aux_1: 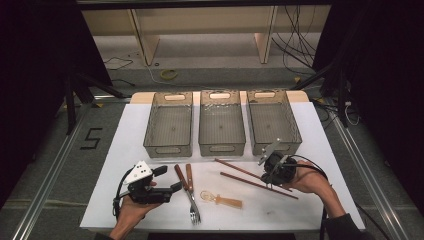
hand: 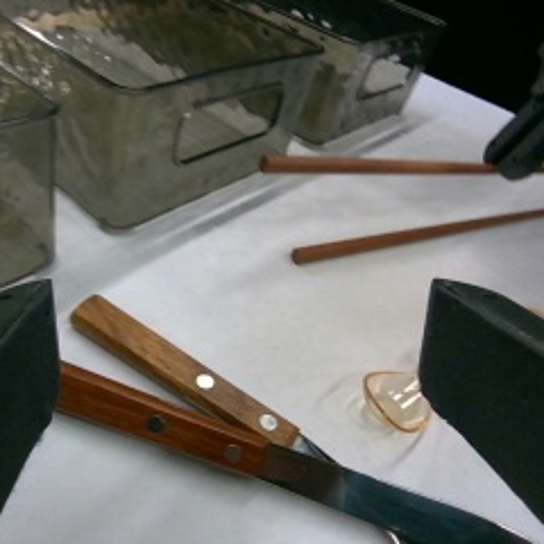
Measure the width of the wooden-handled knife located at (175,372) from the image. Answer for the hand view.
14 millimeters.
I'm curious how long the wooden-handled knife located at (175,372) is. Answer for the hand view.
95 millimeters.
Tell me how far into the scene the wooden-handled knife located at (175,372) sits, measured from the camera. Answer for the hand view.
182 millimeters.
